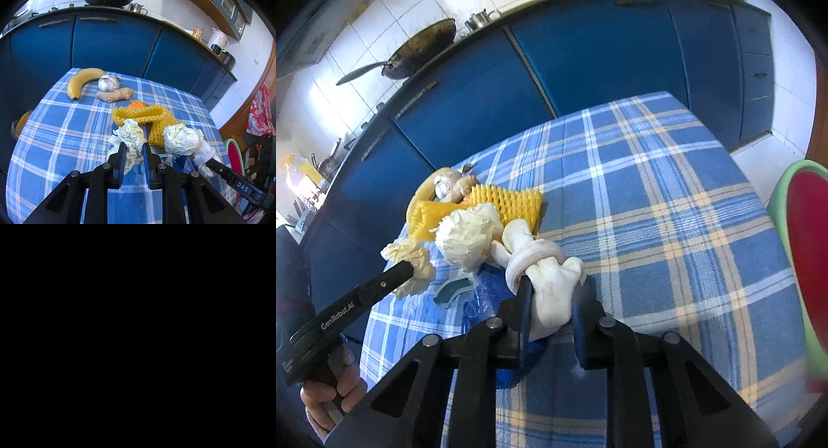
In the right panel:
How much distance lies between the surface at (548, 313) and the tissue at (414, 257), point to point in mm?
Roughly 156mm
Depth to the white crumpled wad at (552, 290), please. I need it in mm.
Roughly 111mm
What depth would a depth sensor at the camera report for the tissue at (414, 257) in mm?
Roughly 181mm
What is the distance between the surface at (604, 132) and the white crumpled wad at (552, 290), measured point to point in mm?
Roughly 220mm
camera to the surface at (660, 145) distance pls
I need it in mm.
Roughly 194mm
depth of the surface at (566, 316)
I need it in mm.
Roughly 112mm
